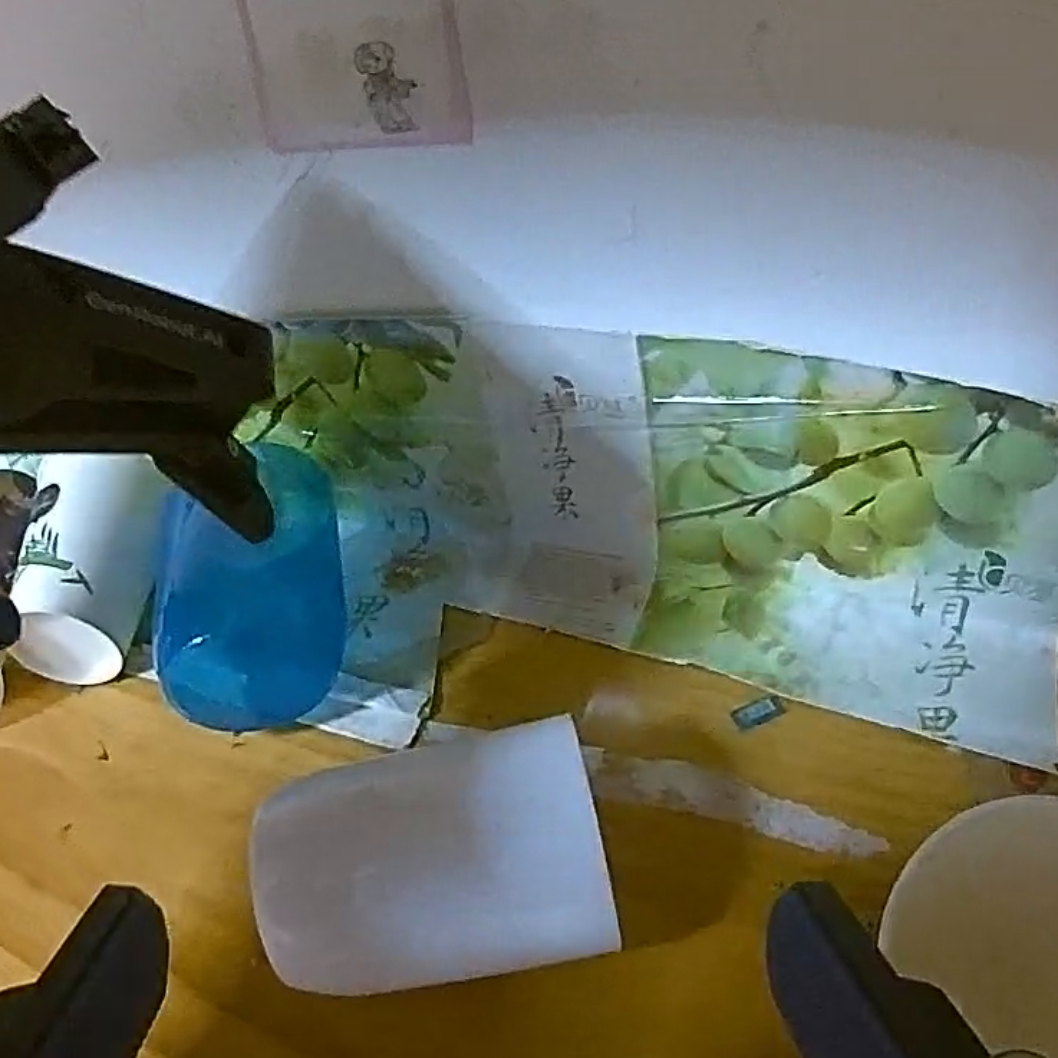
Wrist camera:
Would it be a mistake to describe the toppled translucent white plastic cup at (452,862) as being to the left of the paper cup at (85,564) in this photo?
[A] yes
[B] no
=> [A] yes
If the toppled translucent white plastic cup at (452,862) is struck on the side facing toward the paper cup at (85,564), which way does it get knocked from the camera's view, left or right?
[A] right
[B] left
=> [A] right
